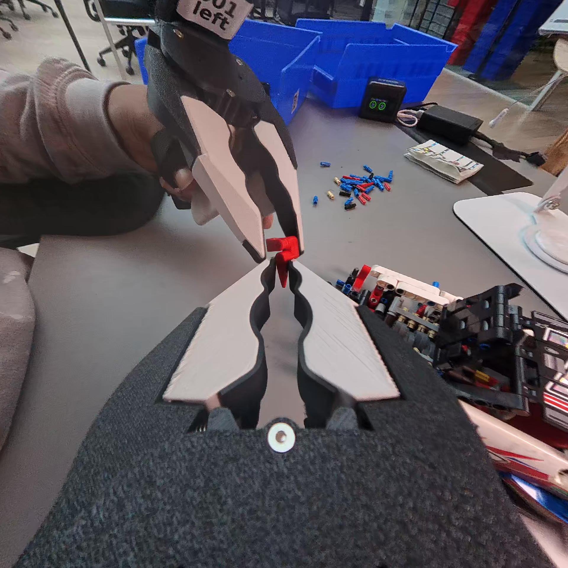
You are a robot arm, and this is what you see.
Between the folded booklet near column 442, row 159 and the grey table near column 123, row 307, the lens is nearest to the grey table.
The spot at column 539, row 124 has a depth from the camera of 253.9 centimeters.
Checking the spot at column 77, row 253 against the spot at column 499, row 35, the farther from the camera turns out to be the spot at column 499, row 35.
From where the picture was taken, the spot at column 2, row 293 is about 18.4 centimeters away.
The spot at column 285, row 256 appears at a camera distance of 13.9 centimeters.
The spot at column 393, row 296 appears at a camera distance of 20.4 centimeters.
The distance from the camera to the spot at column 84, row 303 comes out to 20.8 centimeters.
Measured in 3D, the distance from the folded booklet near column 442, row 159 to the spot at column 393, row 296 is 33.2 centimeters.
